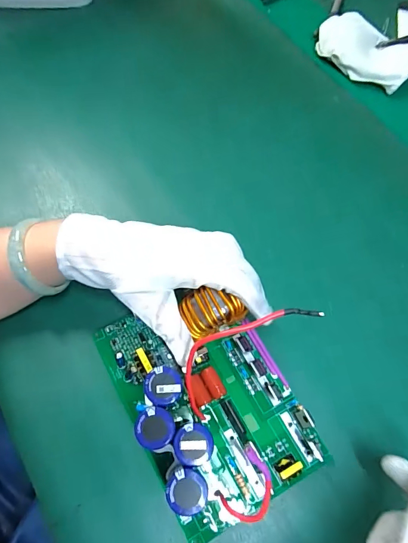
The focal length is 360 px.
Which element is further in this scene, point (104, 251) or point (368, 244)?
point (368, 244)

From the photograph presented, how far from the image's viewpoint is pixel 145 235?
31.0cm

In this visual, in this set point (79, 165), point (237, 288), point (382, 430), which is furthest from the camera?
point (79, 165)

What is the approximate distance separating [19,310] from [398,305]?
37.6 centimetres

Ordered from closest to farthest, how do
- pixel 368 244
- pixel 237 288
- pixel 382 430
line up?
pixel 237 288 → pixel 382 430 → pixel 368 244

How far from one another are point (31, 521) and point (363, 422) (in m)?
0.319

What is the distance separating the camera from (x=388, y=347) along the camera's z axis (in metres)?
0.359

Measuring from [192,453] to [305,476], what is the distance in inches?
4.35

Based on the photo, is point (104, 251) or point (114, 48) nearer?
point (104, 251)

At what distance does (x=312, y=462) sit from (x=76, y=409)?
21.4cm

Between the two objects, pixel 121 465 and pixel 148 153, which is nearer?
pixel 121 465

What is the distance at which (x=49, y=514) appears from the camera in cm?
28.6

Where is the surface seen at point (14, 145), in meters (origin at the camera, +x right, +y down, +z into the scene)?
(-0.249, -0.164, 0.475)

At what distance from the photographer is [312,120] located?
1.482 ft

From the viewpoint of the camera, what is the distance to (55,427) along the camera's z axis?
317mm

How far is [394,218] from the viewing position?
41.1 centimetres

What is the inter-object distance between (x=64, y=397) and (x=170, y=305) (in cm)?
13.9

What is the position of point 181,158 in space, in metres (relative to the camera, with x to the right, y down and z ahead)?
(-0.029, -0.142, 0.468)

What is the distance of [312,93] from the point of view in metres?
0.473

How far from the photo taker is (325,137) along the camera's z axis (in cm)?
44.4

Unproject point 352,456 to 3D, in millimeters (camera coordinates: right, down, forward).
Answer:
(126, 159, 308)

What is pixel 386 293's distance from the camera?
0.376 m

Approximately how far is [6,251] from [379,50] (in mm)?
522
